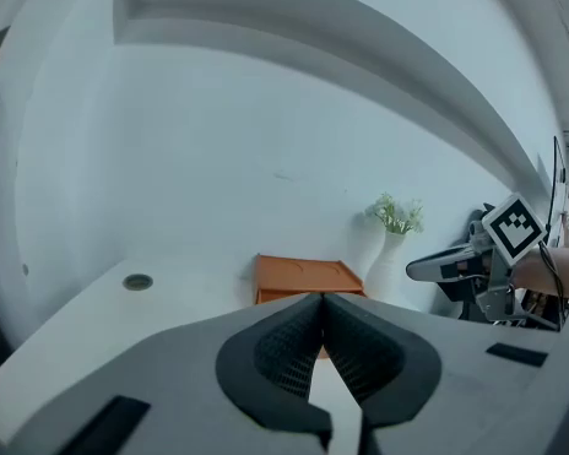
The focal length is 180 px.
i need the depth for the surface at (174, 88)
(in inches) 14.9 in
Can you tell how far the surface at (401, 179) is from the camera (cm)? 53.0 cm
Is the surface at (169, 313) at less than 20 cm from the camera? no
